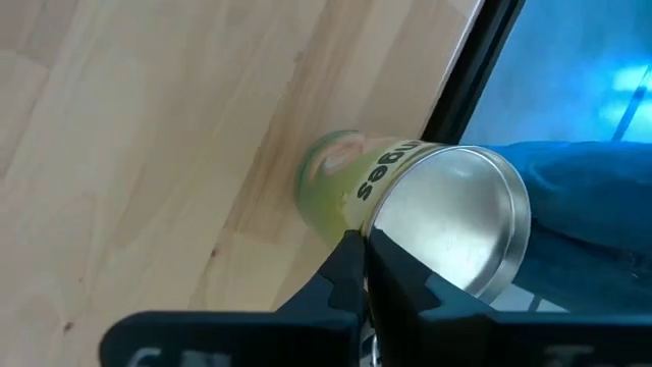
depth of the green-labelled can at x=408, y=193
Tell me briefly.
Approximately 0.125 m.
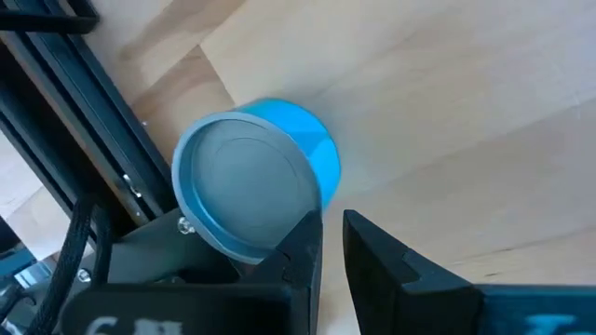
depth of the teal can at x=256, y=181
Tell me briefly.
Approximately 0.117 m.
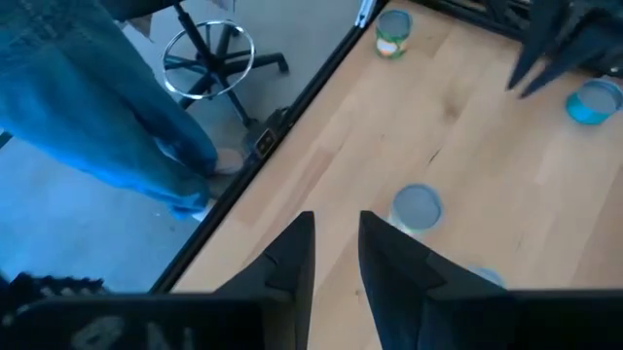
depth of pixel x=510, y=250
Tell me briefly.
Approximately 0.448 m.
